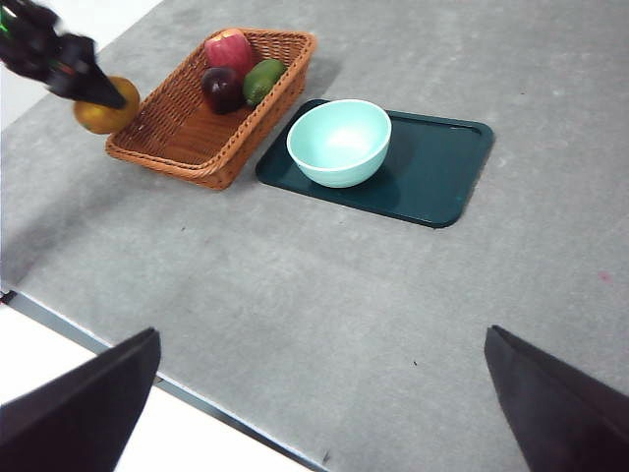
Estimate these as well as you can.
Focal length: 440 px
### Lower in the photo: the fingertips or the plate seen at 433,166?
The fingertips

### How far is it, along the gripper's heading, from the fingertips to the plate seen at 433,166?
41.2 cm

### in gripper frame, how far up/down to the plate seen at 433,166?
Down by 4.2 cm

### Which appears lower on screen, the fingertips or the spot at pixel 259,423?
The spot at pixel 259,423

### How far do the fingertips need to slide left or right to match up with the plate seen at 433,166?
Right by 13.1 cm

